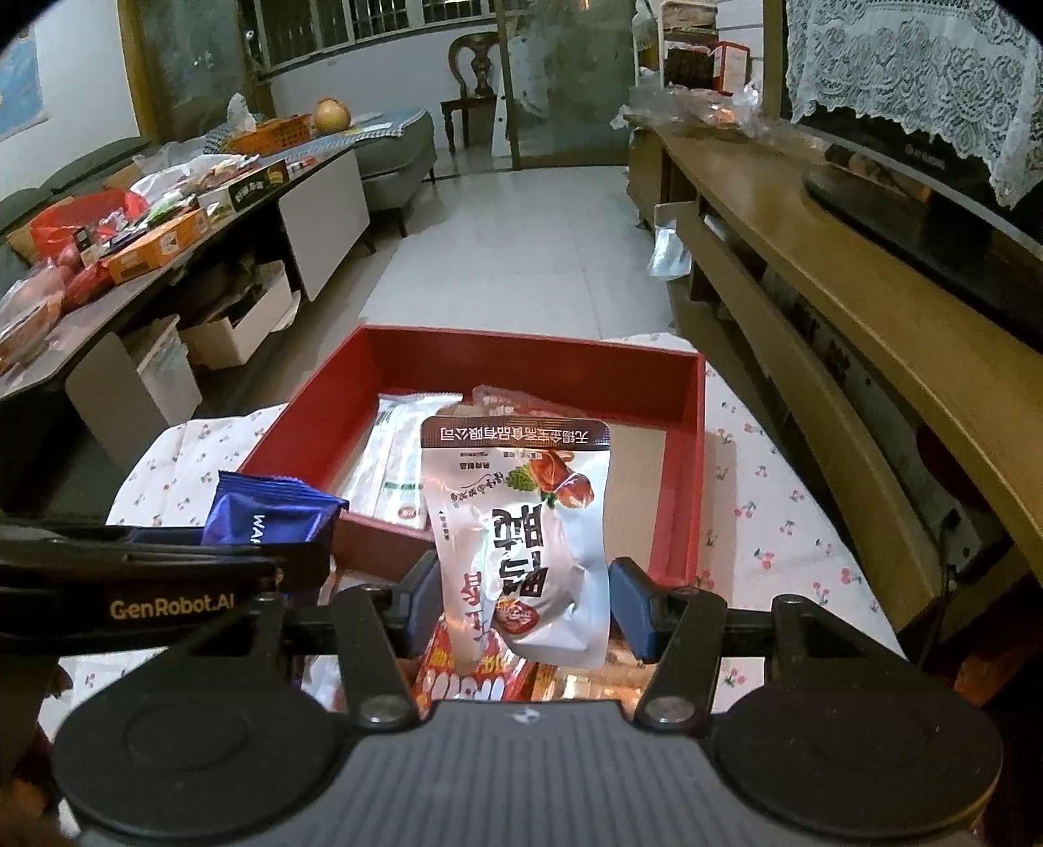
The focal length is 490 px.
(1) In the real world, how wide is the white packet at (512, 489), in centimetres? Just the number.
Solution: 5.0
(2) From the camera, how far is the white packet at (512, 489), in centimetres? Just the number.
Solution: 15.0
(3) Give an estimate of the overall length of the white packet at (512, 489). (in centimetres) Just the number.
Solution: 7.5
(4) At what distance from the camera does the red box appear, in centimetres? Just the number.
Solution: 35.6
